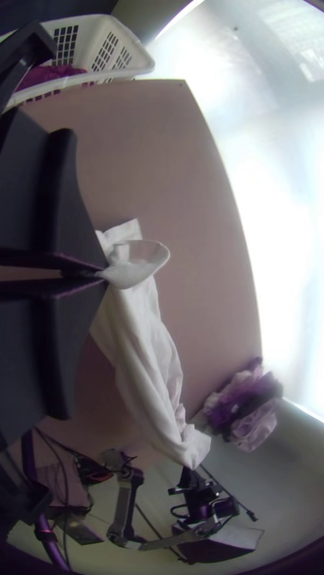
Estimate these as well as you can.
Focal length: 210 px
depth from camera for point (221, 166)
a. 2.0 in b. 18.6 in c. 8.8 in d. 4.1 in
b. 18.6 in
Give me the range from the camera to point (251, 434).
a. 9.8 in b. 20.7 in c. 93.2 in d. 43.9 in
b. 20.7 in
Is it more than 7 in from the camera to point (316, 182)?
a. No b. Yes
b. Yes
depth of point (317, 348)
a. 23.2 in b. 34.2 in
a. 23.2 in
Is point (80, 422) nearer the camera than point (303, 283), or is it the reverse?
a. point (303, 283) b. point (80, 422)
b. point (80, 422)
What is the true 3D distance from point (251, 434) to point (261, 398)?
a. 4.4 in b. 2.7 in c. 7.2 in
c. 7.2 in
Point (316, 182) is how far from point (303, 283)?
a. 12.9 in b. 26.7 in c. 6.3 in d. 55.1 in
a. 12.9 in
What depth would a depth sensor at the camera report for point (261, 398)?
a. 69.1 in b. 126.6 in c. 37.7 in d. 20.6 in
d. 20.6 in
